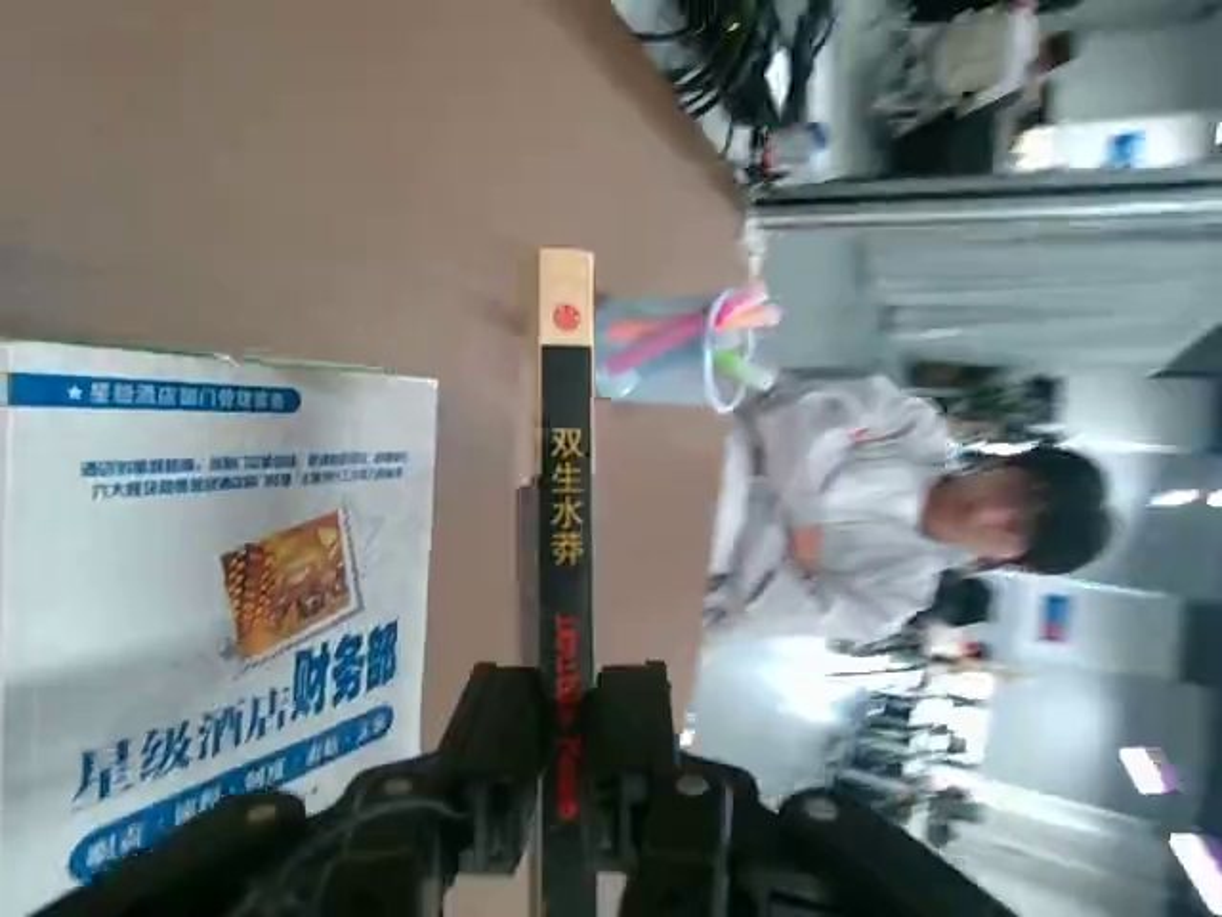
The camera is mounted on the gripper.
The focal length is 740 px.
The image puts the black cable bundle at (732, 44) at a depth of 63.0 centimetres.
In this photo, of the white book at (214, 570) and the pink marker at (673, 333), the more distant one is the pink marker.
